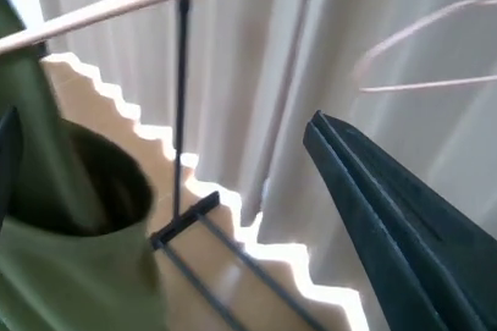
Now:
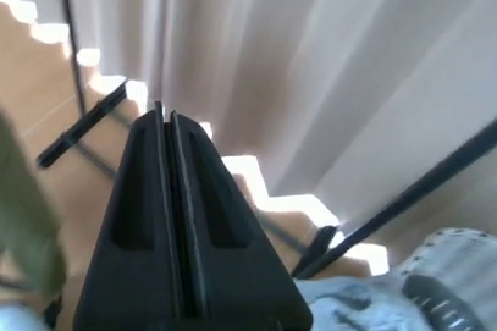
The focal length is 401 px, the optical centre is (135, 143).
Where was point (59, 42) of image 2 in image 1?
[157, 139]
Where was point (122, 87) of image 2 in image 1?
[215, 195]
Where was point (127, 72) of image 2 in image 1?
[223, 182]
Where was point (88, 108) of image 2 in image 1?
[182, 209]
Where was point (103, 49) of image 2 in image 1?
[203, 156]
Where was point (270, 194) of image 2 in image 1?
out of view
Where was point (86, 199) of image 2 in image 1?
[168, 305]
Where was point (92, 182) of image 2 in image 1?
[176, 288]
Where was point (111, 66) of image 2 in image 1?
[208, 173]
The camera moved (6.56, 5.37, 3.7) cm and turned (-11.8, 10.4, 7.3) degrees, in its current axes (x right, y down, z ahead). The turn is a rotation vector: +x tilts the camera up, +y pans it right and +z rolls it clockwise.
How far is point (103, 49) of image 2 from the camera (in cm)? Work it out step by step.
In image 1: (203, 156)
Lens distortion: small
With the camera's turn undone = (203, 156) rotated by (11.8, -10.4, -7.3) degrees = (126, 69)
Shift in x = 126 - 103 = 23 px
Pixels from centre = 126 - 135 = -9 px
Depth = (focal length * move right - pixels from centre * move ahead) / shift = (401 * 6.56 - (-9) * 3.7) / 23 = (2630.56 - (-33.3)) / 23 = 2663.86 / 23 = 115.8 cm
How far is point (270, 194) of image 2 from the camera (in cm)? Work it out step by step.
In image 1: out of view, so can't triangulate
Depth by eye: about 112.0 cm
